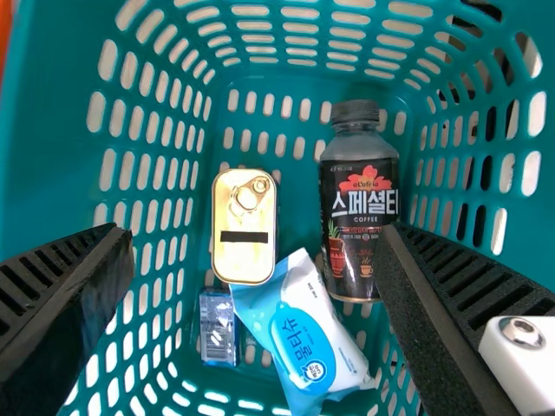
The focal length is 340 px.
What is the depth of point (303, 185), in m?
0.334
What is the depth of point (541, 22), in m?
0.161
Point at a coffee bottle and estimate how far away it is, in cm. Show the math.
Position in the image: (360, 217)
Edges: (359, 100), (359, 302)
Span in the image = 302 - 100 = 202 px
Real span ~ 16.3 cm
Depth = focal length * real span / span in the image = 340 * 16.3 / 202 = 27.4 cm
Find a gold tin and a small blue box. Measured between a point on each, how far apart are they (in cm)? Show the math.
Gold tin: at (244, 227), depth ~ 29.3 cm
Small blue box: at (218, 328), depth ~ 32.9 cm
Gap across the image ~ 10.5 cm
Depth gap = 32.9 - 29.3 = 3.6 cm
Distance = sqrt(gap across the image**2 + depth gap**2) = sqrt(10.5**2 + 3.6**2) = 11.1 cm
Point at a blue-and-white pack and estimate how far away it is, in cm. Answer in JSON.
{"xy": [303, 339], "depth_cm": 28.8}
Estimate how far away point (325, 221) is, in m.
0.280
